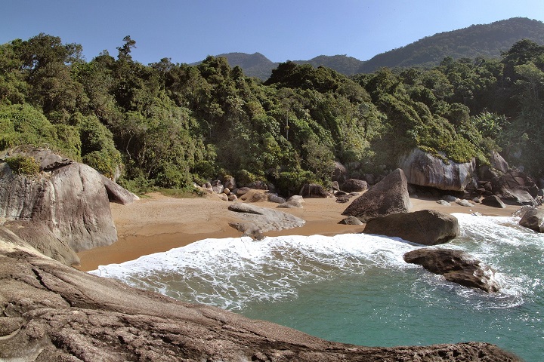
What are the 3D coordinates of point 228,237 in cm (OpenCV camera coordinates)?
(-184, 239, 1513)

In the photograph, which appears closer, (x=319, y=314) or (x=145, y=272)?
(x=319, y=314)

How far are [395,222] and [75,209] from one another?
13.0m

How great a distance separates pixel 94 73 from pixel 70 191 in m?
14.3

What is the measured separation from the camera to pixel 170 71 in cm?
3002

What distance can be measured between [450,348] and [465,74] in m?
58.3

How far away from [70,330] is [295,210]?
56.7 feet

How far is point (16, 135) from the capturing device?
15695mm

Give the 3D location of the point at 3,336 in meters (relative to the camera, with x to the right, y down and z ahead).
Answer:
(-2.98, 1.73, 3.95)

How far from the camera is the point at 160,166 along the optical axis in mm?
23047

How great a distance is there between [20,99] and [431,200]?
27.9 m

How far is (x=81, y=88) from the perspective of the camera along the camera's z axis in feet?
71.3

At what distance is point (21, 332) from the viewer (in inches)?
159

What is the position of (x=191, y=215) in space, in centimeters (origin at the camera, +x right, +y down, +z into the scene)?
(-386, 165, 1709)

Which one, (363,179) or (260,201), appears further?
(363,179)

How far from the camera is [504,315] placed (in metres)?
8.95

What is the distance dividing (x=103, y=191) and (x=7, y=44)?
54.7ft

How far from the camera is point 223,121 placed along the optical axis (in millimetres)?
29281

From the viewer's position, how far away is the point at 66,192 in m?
12.5

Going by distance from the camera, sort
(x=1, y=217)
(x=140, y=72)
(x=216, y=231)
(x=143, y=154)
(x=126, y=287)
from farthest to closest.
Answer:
(x=140, y=72)
(x=143, y=154)
(x=216, y=231)
(x=1, y=217)
(x=126, y=287)

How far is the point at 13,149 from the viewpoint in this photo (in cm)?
1281

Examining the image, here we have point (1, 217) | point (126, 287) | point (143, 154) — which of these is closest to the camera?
point (126, 287)

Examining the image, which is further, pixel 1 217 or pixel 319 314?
pixel 1 217
